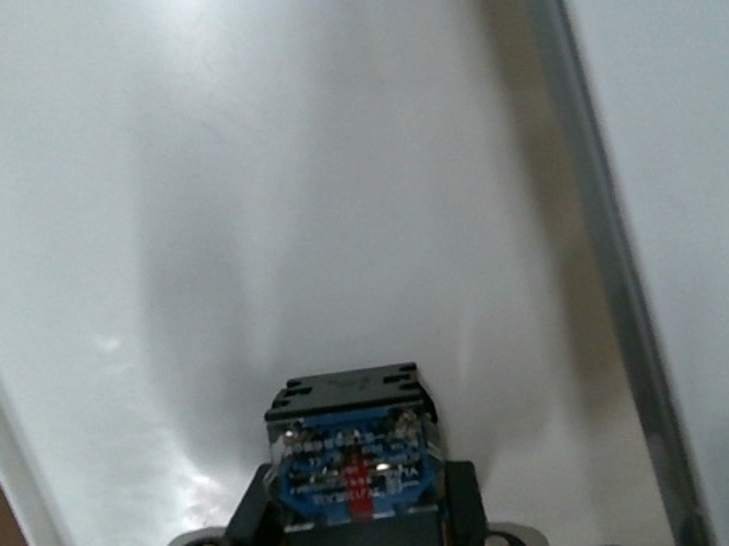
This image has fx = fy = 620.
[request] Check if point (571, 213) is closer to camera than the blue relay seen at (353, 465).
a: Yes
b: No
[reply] b: No
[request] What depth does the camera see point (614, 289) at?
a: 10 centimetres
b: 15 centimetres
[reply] b: 15 centimetres
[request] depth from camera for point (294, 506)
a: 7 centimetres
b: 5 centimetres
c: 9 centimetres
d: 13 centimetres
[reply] d: 13 centimetres
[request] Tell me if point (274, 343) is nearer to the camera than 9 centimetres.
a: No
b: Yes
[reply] a: No
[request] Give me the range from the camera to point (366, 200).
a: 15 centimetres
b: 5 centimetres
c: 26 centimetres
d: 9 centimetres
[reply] a: 15 centimetres
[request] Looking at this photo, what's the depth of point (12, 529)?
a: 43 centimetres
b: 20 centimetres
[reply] b: 20 centimetres
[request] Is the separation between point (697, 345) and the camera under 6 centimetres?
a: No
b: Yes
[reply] a: No
